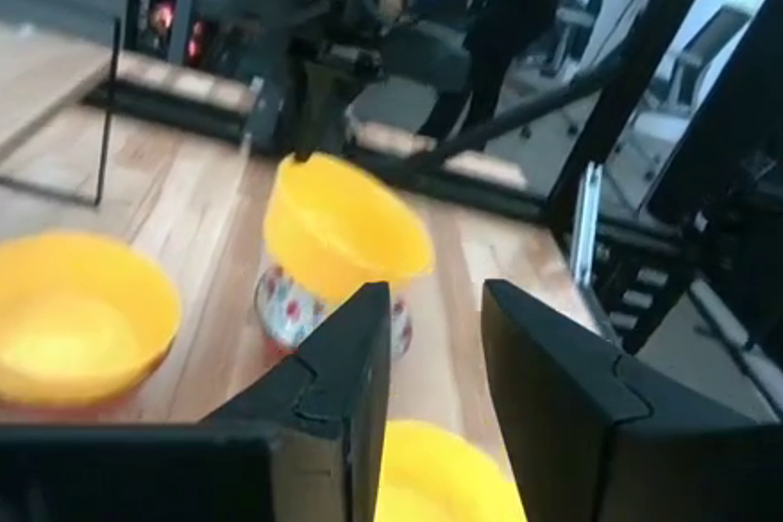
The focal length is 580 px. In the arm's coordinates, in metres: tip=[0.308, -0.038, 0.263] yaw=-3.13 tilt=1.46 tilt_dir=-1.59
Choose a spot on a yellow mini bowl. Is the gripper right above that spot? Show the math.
Yellow mini bowl: pixel (446, 487)
Where the gripper would land: below the image
Error right in the image ≈ 0.085 m
Error up in the image ≈ 0.143 m
Image right, in the arm's axes = (cos(yaw), sin(yaw)) = (cos(-3.13), sin(-3.13)) = (-1.000, -0.012)
Image up, in the arm's axes = (-sin(yaw), cos(yaw)) = (0.012, -1.000)
Move = error right × image right + error up × image up = 0.085 × (-1.000, -0.012) + 0.143 × (0.012, -1.000) = (-0.083, -0.144) m
New position = tip + move = (0.308, -0.038) + (-0.083, -0.144) = (0.225, -0.182) m
Distance to move = √((-0.083)² + (-0.144)²) = 0.166 m
Lined up (within 0.02 m)? 0.166 ≥ 0.02, so no
